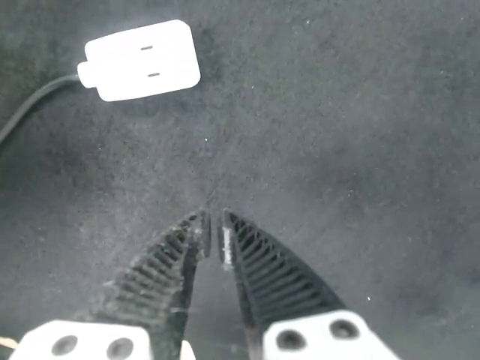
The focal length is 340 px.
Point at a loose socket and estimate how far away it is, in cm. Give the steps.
Pixel: (141, 61)
Opposite edges: (81, 75), (195, 50)
Size in the image = √((195 - 81)² + (75 - 50)²) = 117 px
Physical size ≈ 5.6 cm
Depth = focal length × physical size / size in the image = 340 × 5.6 / 117 = 16.3 cm
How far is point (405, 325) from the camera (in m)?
0.238
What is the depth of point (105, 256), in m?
0.206
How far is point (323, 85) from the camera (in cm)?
18.7
